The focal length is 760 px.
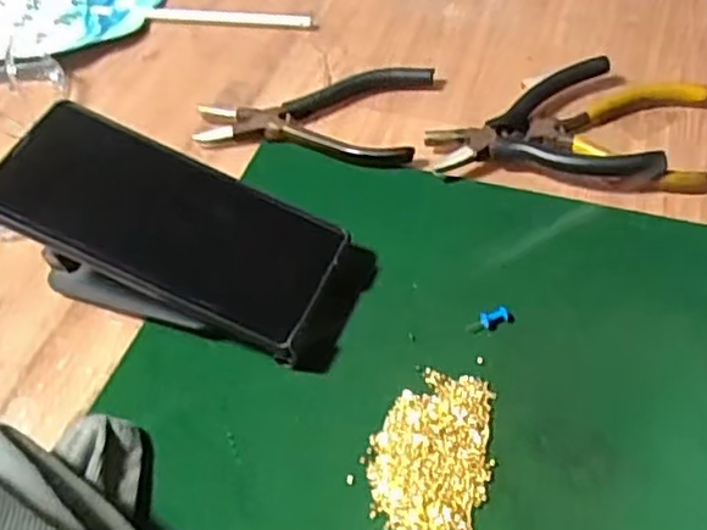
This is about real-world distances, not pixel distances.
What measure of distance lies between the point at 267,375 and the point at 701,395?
0.20 meters

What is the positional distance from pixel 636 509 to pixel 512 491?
5.2 cm

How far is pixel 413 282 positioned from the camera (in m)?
0.39

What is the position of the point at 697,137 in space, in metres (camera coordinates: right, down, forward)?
(0.205, -0.076, 0.433)

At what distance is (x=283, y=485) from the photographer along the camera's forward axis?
1.116 ft

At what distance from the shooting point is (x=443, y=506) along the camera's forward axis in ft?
1.04

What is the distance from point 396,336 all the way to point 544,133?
15.6 centimetres

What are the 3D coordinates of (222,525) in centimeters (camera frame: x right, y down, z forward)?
(-5.5, 11.2, 33.4)

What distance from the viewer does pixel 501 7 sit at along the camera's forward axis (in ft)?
1.71

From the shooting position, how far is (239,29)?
21.50 inches

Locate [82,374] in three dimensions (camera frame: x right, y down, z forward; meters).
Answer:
(-0.133, 0.054, 0.393)

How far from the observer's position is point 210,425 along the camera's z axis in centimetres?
36.4

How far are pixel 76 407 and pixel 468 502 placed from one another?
19.5 centimetres

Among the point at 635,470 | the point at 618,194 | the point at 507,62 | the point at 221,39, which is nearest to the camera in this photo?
the point at 635,470

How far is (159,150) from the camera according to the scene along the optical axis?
1.309ft

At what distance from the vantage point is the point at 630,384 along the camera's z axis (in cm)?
34.0

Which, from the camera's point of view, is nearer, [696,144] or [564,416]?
[564,416]

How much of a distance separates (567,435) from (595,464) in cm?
1.8

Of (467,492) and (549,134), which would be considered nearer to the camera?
(467,492)

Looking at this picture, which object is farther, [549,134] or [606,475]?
[549,134]

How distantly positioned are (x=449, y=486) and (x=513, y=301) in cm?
10.2

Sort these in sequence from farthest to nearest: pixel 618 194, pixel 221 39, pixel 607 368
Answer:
pixel 221 39 → pixel 618 194 → pixel 607 368

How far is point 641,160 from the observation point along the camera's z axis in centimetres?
39.6
